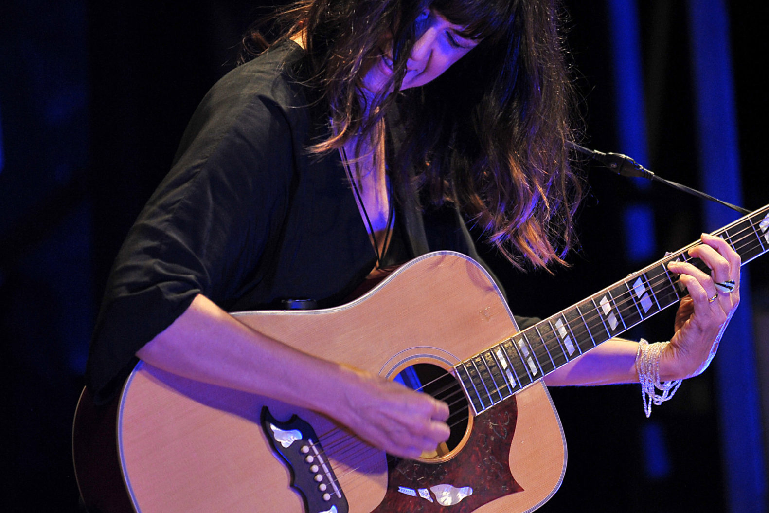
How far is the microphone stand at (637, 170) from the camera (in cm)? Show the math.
Endpoints: (566, 143), (746, 214)
Real size ~ 20.3 cm
Size in the image = sqrt((746 - 566)**2 + (214 - 143)**2) = 193 px
Focal length ~ 5020 px
Depth = focal length * real size / size in the image = 5020 * 20.3 / 193 = 528.0 cm
